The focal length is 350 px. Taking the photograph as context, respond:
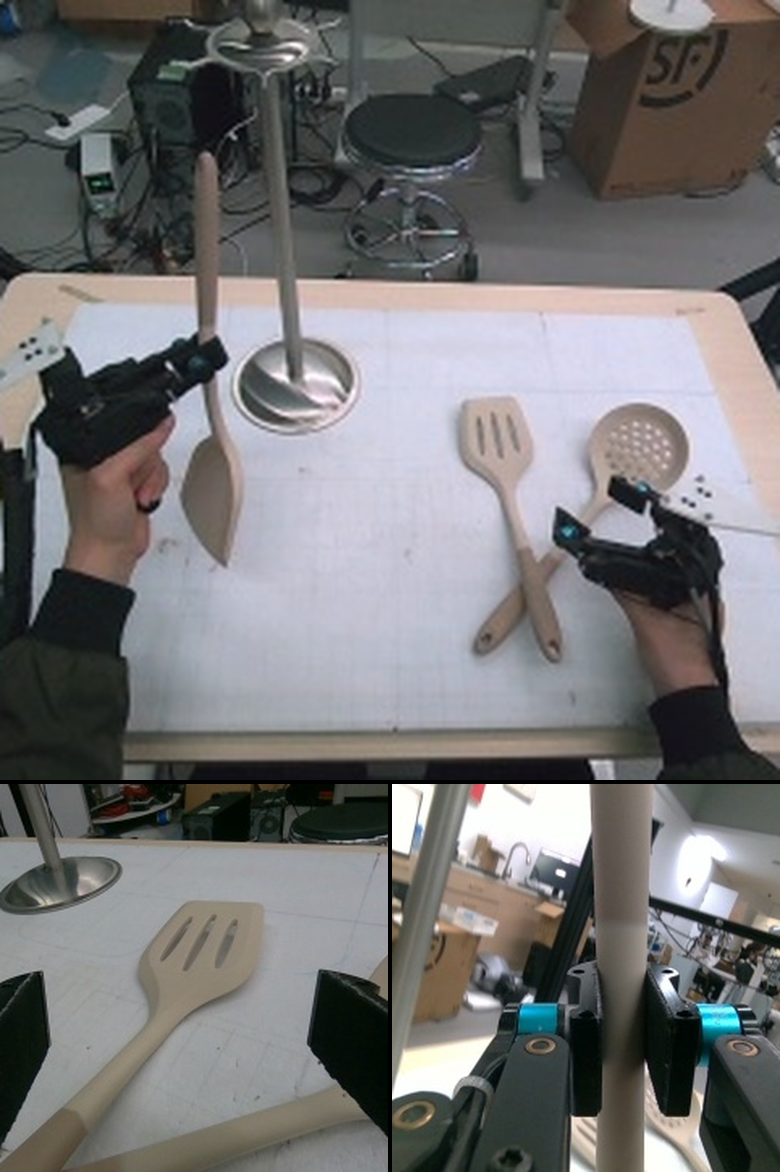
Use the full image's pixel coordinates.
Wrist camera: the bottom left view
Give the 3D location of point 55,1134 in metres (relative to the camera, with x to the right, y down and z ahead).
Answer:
(-0.053, 0.060, 0.128)

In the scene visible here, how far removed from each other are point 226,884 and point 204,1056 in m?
0.201

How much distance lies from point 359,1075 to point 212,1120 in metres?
0.088

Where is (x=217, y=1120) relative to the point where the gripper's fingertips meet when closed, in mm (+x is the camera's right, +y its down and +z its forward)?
(18, 57, 45)

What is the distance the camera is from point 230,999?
217 millimetres

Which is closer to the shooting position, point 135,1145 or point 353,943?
point 135,1145

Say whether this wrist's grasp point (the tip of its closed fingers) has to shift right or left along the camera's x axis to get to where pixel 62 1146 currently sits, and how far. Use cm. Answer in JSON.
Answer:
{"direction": "left", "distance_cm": 4.2}

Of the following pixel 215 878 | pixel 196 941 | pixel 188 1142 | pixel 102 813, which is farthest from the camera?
pixel 102 813

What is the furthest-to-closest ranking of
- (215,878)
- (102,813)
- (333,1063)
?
(102,813) > (215,878) > (333,1063)

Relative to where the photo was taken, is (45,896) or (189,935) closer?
(189,935)

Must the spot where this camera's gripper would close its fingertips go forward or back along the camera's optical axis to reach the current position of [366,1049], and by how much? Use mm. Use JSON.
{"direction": "back", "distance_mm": 28}

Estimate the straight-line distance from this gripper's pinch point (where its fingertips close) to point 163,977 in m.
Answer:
0.110

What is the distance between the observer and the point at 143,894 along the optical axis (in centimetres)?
34.3

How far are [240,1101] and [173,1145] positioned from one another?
0.139 ft

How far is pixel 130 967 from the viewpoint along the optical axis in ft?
0.824

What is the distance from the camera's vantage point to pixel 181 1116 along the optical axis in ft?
0.526

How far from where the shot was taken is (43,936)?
0.300m

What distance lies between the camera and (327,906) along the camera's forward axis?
0.289m

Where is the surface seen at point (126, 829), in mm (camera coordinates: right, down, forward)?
(-543, -1192, 2773)

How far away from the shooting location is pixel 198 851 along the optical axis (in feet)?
1.376

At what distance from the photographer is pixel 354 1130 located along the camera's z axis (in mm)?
153

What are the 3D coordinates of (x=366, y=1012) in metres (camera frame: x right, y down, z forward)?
(0.038, 0.008, 0.084)

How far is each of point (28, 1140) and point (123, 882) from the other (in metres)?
0.301

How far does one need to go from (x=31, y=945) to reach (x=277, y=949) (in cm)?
20.3

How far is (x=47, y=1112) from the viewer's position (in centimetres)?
16.4

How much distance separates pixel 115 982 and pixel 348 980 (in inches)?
6.78

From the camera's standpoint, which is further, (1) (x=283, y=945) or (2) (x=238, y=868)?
(2) (x=238, y=868)
